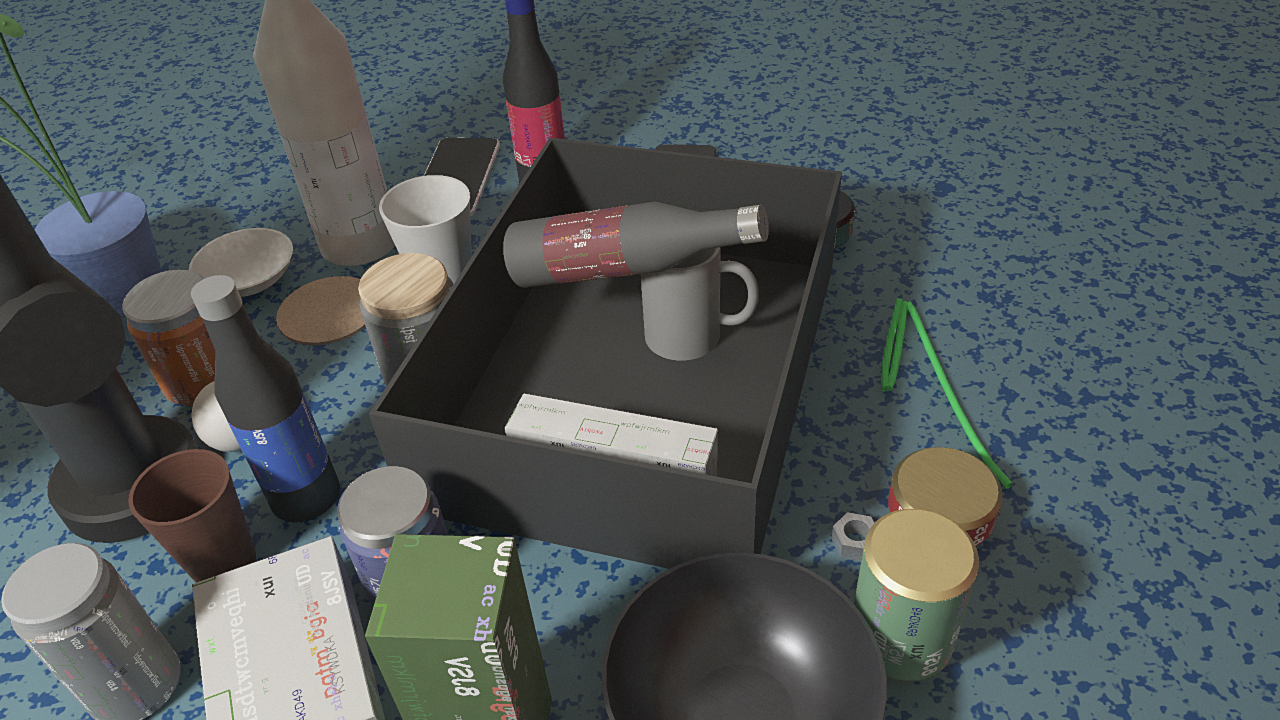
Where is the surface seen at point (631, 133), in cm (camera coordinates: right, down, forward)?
(-1.1, -28.4, 126.6)

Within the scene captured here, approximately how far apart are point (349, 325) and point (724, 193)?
402 millimetres

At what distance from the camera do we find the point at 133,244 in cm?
101.0

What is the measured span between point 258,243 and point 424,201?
0.669 ft

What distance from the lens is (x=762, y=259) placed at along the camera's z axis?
1.066 meters

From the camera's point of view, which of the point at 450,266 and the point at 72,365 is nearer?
the point at 72,365

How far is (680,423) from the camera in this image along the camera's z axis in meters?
0.780

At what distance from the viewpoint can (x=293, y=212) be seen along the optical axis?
118.0 centimetres

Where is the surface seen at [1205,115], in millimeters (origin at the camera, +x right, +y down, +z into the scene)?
(686, -297, 1227)

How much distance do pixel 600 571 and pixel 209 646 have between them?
0.287 metres

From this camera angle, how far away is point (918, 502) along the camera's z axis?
2.587ft

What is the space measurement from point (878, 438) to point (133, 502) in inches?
23.61

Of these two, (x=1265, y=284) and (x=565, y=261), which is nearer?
(x=565, y=261)

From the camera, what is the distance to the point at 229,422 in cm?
77.6

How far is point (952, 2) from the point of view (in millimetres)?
1479

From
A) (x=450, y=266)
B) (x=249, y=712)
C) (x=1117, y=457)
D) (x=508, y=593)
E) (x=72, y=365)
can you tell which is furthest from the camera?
(x=450, y=266)

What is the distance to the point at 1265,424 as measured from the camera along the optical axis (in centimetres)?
87.2
